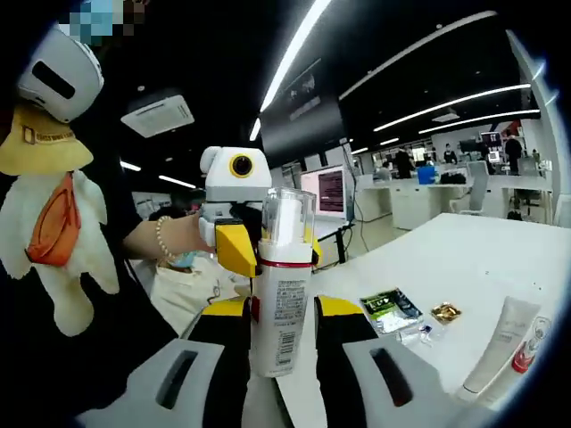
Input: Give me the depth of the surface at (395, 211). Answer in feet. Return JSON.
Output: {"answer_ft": 8.8}
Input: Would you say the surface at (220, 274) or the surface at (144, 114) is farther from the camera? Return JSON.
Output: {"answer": "surface at (144, 114)"}
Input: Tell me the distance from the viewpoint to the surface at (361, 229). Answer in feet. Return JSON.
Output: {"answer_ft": 10.7}
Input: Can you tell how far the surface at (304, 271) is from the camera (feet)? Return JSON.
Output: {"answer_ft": 0.3}
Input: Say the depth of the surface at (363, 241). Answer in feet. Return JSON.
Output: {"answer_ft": 8.9}
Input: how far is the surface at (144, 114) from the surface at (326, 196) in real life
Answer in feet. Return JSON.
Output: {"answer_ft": 8.6}
